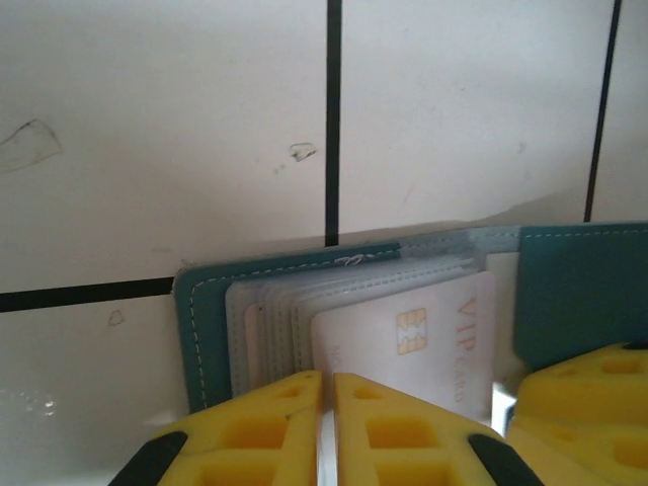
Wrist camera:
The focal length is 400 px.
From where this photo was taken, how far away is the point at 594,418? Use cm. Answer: Roughly 11.2 cm
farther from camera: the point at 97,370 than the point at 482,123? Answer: No
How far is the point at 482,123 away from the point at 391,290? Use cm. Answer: Roughly 5.7 cm
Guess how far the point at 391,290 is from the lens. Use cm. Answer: Roughly 10.2 cm
